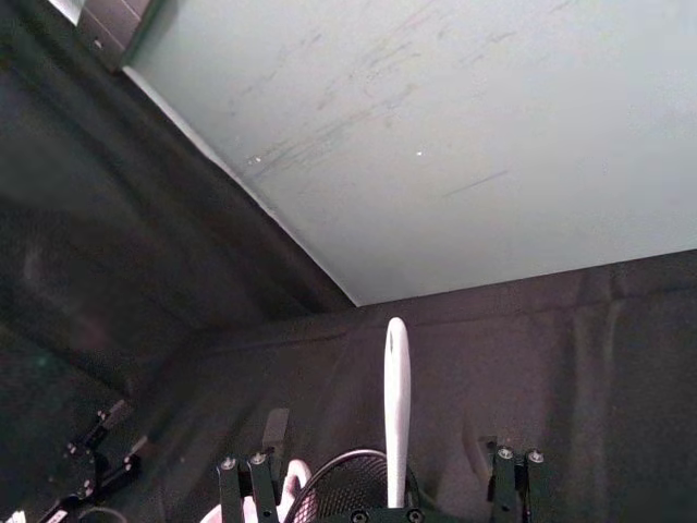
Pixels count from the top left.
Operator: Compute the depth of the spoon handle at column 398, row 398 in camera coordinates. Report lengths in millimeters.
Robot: around 183mm
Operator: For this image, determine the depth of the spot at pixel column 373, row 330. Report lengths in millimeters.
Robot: around 499mm
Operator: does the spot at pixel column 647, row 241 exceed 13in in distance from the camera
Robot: yes
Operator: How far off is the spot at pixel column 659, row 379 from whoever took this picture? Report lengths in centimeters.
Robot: around 26.8cm
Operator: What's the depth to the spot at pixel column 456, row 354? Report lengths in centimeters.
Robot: around 39.3cm
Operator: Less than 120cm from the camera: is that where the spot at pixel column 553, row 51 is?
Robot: yes
